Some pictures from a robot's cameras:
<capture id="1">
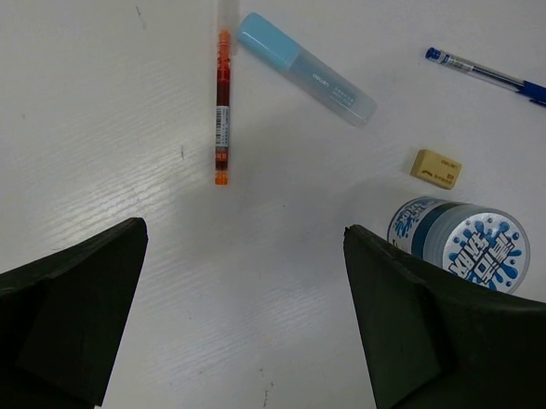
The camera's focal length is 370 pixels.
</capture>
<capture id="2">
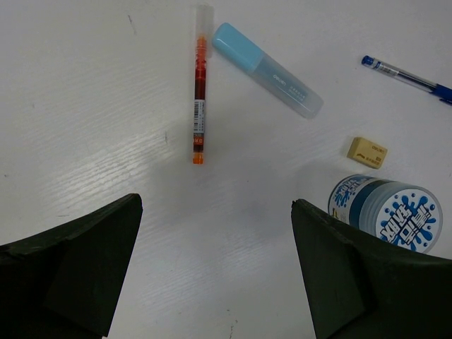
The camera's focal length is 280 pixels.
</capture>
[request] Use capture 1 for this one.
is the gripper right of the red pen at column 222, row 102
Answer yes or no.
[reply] Yes
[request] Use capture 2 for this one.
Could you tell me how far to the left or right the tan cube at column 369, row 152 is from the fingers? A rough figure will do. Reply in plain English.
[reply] The left/right displacement of the tan cube at column 369, row 152 relative to the tool tip is 15 centimeters to the right.
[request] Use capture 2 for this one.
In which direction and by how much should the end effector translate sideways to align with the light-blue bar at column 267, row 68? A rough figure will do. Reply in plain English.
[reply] Measured sideways from the fingers, the position of the light-blue bar at column 267, row 68 is 4 centimeters to the right.
